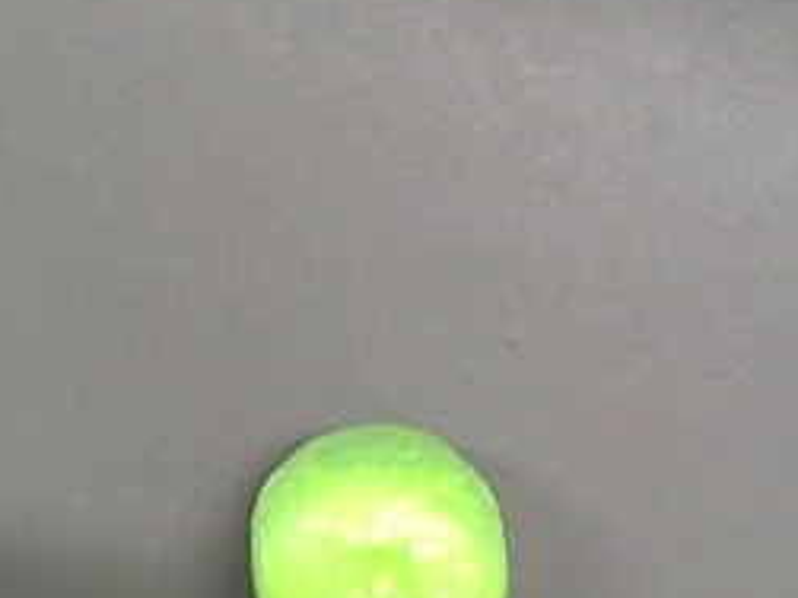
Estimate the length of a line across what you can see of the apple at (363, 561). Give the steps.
True span ~ 6.8 cm
Edge pixels: (254, 577), (505, 541)
Span in the image = sqrt((505 - 254)**2 + (577 - 541)**2) = 254 px
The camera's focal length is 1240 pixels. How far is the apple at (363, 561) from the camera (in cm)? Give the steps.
Depth = focal length * true span / span in the image = 1240 * 6.8 / 254 = 33.2 cm
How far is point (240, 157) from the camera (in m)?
0.378
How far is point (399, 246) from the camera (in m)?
0.382
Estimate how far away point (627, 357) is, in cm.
38.7
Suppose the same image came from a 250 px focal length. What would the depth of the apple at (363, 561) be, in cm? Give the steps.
Depth = focal length * true span / span in the image = 250 * 6.8 / 254 = 6.7 cm
